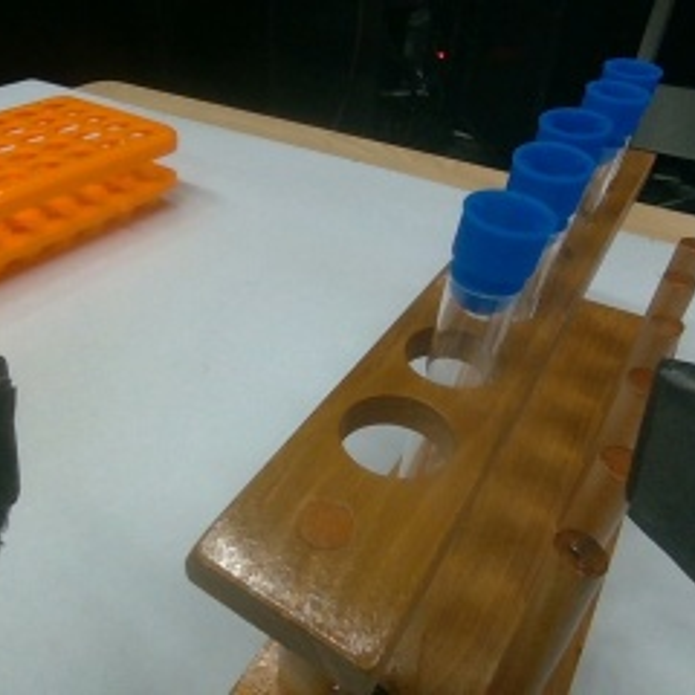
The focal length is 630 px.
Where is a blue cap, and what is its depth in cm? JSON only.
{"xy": [554, 166], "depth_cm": 13.7}
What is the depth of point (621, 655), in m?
0.173
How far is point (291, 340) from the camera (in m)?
0.291
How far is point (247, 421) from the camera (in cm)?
24.9
